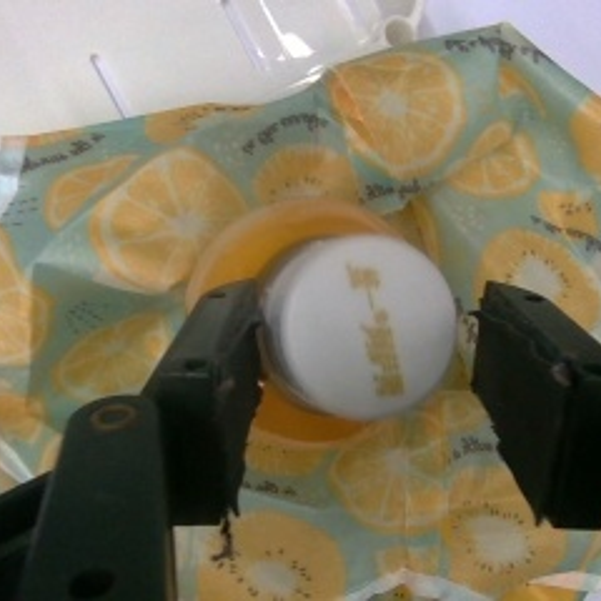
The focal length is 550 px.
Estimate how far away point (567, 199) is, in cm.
21.4
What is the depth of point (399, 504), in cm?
18.0
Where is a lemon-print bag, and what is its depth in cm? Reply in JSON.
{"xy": [446, 131], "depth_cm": 19.8}
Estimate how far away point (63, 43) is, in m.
0.231
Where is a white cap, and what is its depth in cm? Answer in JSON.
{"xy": [356, 296], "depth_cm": 9.5}
